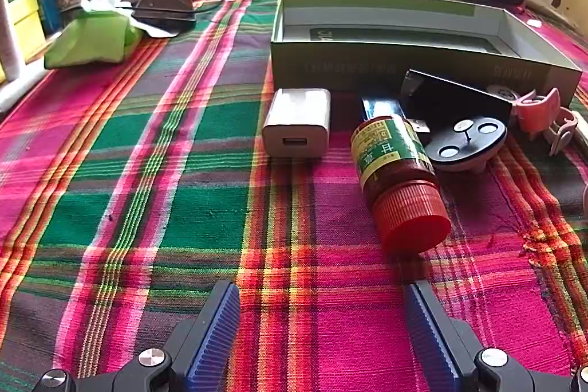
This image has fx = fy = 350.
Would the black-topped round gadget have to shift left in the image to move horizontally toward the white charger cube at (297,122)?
yes
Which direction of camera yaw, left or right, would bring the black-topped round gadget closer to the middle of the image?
right
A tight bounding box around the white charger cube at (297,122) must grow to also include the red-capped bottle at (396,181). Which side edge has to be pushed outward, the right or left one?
right
